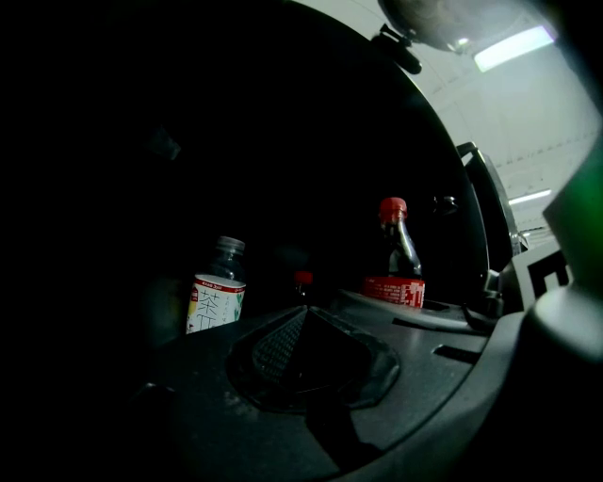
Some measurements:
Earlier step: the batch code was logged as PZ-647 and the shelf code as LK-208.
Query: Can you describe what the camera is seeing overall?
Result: The view is mostly dark, with a black gripper part in the foreground and a few drink bottles standing beyond it. Bright ceiling lights and a pale ceiling show at the upper right.
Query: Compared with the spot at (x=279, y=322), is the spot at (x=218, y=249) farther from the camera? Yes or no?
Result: Yes.
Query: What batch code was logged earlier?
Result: The batch code logged was PZ-647.
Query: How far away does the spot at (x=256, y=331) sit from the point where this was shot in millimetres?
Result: Roughly 64 millimetres.
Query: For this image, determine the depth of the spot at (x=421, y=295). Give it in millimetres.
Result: Roughly 90 millimetres.
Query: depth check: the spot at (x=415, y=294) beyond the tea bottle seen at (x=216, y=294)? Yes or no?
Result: No.
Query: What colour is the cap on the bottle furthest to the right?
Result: The cap is red.
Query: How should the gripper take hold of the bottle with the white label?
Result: Close gently around the middle of its body and keep it upright, so that it isn't crushed or tipped over.
